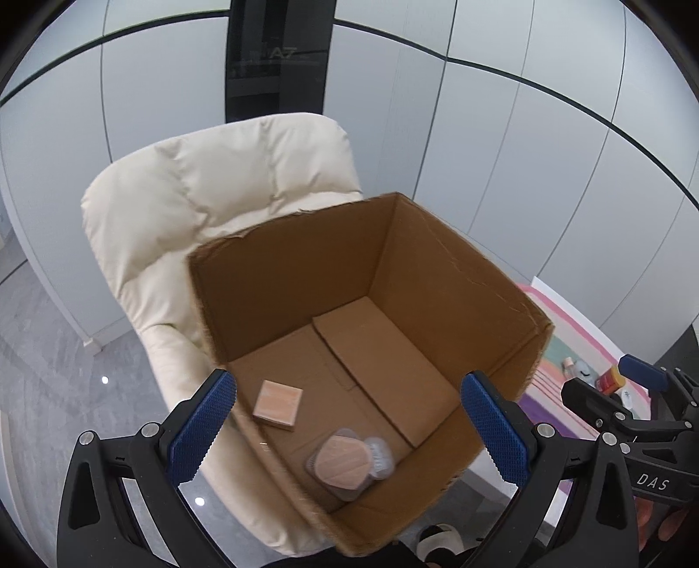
camera-to-point [428, 88] distance: 104 centimeters
direct distance point [209, 455]–point [225, 393]: 17 centimeters
farther one between point [473, 238] and point [382, 239]: point [473, 238]
measured depth of point [209, 455]: 19 centimeters
